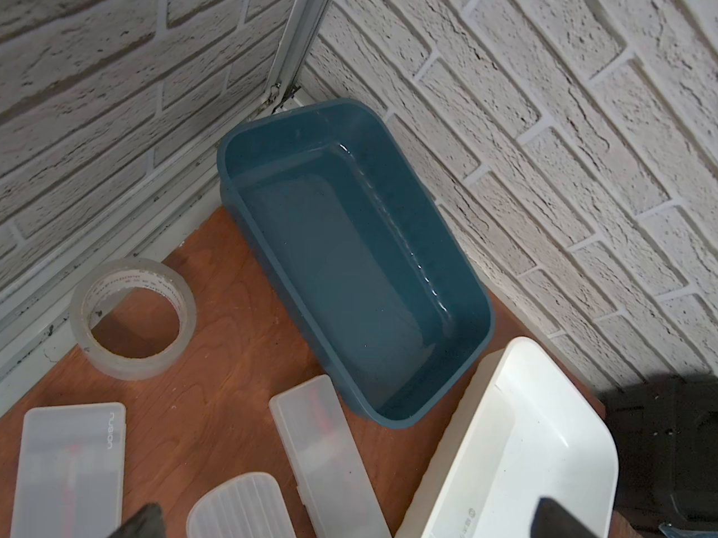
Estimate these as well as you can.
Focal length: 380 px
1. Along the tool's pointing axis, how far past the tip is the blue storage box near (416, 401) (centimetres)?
About 27.0 centimetres.
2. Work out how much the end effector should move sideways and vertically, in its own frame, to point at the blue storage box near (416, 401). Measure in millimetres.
Move the gripper 74 millimetres to the right and 202 millimetres down.
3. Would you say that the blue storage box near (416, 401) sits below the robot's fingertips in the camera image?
No.
